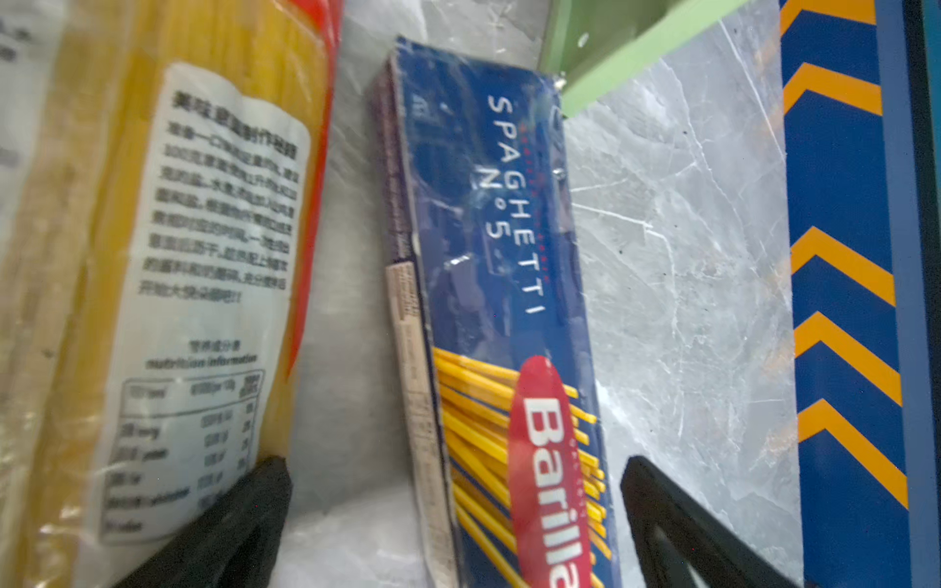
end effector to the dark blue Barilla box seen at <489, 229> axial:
4 cm
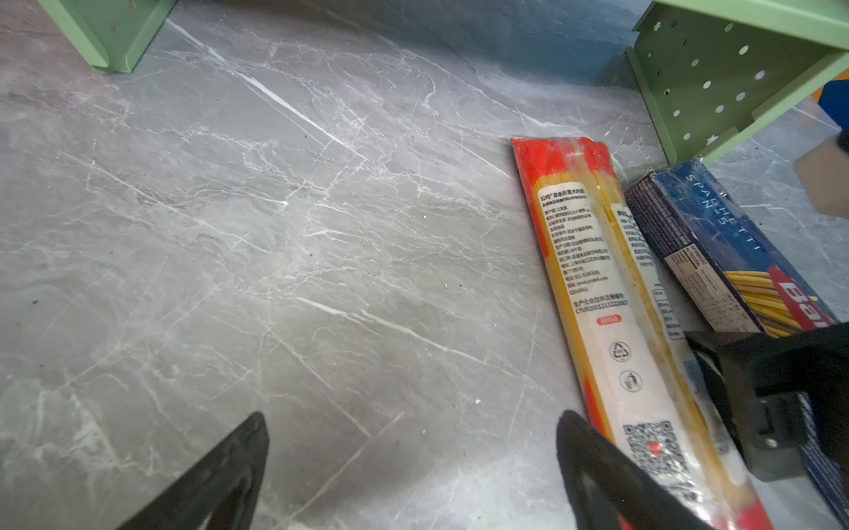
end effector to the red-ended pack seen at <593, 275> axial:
11 cm
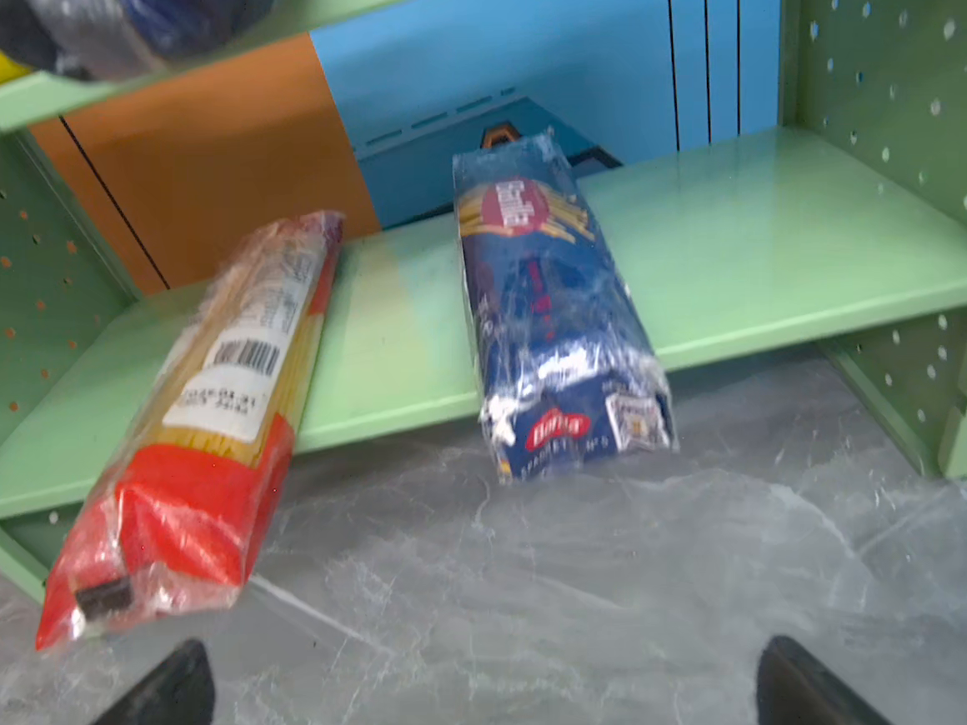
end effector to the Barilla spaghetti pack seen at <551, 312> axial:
12 cm
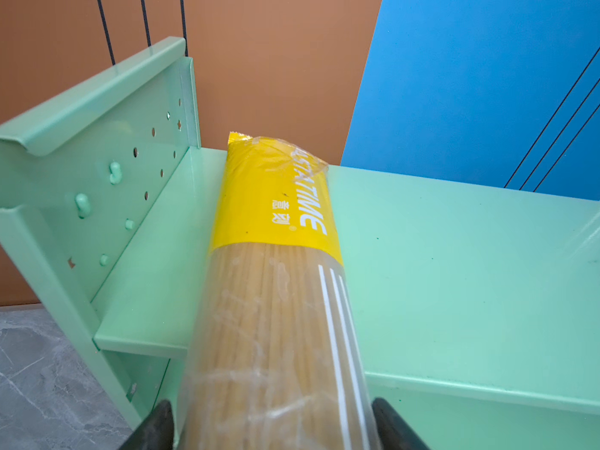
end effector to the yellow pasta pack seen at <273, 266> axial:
5 cm
